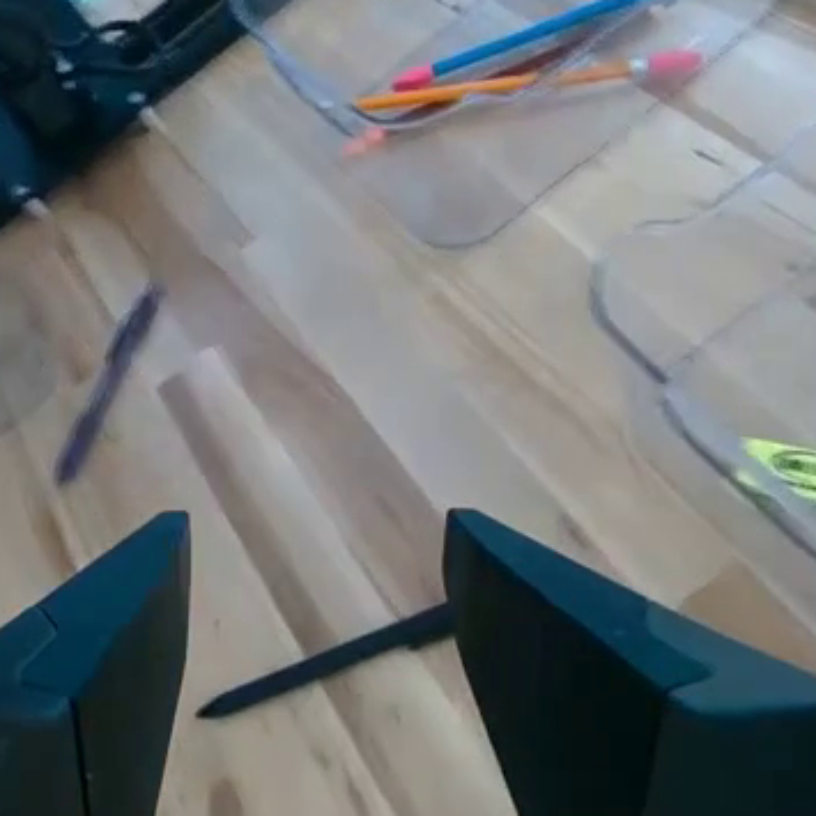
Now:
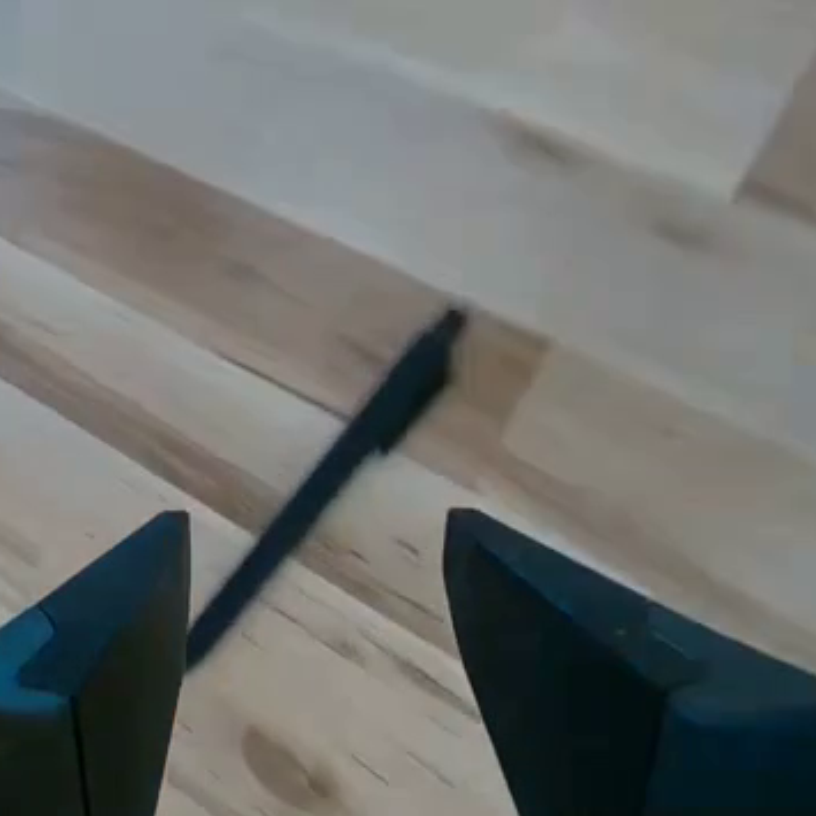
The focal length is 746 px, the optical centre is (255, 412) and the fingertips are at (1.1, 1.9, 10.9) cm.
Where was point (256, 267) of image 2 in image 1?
[397, 514]
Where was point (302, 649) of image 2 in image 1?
[292, 742]
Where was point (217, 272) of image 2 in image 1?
[373, 501]
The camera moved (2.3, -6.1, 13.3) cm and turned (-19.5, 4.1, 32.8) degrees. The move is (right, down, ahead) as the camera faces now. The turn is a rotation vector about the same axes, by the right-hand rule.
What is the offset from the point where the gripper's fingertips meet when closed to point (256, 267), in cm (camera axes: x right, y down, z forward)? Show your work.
Same point in image 1: (397, 514)
Lens distortion: small
With the camera's turn undone = (397, 514) rotated by (19.5, -4.1, -32.8) degrees = (309, 191)
Shift in y = 191 - 267 = -76 px
Pixels from centre = 191 - 412 = -221 px
Depth = (focal length * move down - pixels from centre * move ahead) / shift = (746 * (-6.1) - (-221) * 13.3) / (-76) = (-4550.6 - (-2939.3)) / (-76) = -1611.3 / (-76) = 21.2 cm
Right of the camera = (x - centre x) * depth / focal length = (256 - 255) * 21.2 / 746 = 0.0 cm
Down from the camera = (y - centre y) * depth / focal length = (267 - 412) * 21.2 / 746 = -4.1 cm
Offset = (right, down, depth) - fingertips = (0.0, -4.1, 21.2) - (1.1, 1.9, 10.9) = (-1.1, -6.0, 10.3) cm
Between the fingers? no
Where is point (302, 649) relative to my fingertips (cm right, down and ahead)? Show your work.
Same point in image 1: (292, 742)
Lens distortion: small
With the camera's turn undone = (292, 742) rotated by (19.5, -4.1, -32.8) degrees = (331, 429)
Shift in y = 429 - 649 = -220 px
Pixels from centre = 429 - 412 = 17 px
Depth = (focal length * move down - pixels from centre * move ahead) / shift = (746 * (-6.1) - 17 * 13.3) / (-220) = (-4550.6 - 226.1) / (-220) = -4776.7 / (-220) = 21.7 cm
Right of the camera = (x - centre x) * depth / focal length = (302 - 255) * 21.7 / 746 = 1.4 cm
Down from the camera = (y - centre y) * depth / focal length = (649 - 412) * 21.7 / 746 = 6.9 cm
Offset = (right, down, depth) - fingertips = (1.4, 6.9, 21.7) - (1.1, 1.9, 10.9) = (0.3, 5.0, 10.8) cm
Between the fingers? no
